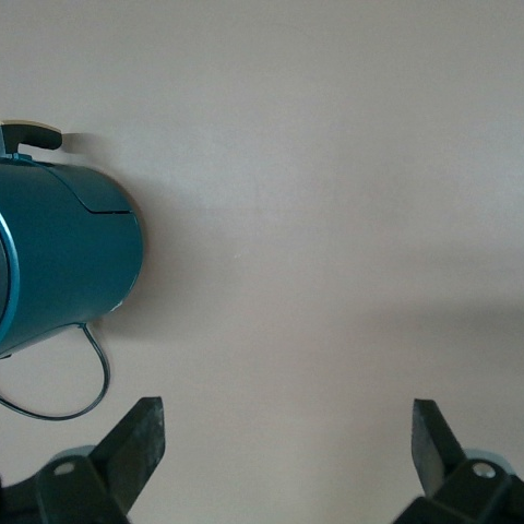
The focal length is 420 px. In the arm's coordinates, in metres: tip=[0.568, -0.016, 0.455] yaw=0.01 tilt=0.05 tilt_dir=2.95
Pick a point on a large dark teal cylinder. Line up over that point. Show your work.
Large dark teal cylinder: pixel (52, 250)
Going straight down, the gripper lands at: (322, 284)
Gap right in the picture ≈ -0.265 m
Gap up in the picture ≈ 0.063 m
Picture right, in the arm's axes = (cos(yaw), sin(yaw)) = (cos(0.01), sin(0.01)) = (1.000, 0.010)
Picture up, in the arm's axes = (-sin(yaw), cos(yaw)) = (-0.010, 1.000)
Move = gap right × picture right + gap up × picture up = -0.265 × (1.000, 0.010) + 0.063 × (-0.010, 1.000) = (-0.266, 0.060) m
Target = tip + move = (0.568, -0.016) + (-0.266, 0.060) = (0.302, 0.044) m
Distance to move = √((-0.266)² + 0.060²) = 0.273 m
Lined up before the move (within 0.02 m)? 0.273 ≥ 0.02, so no
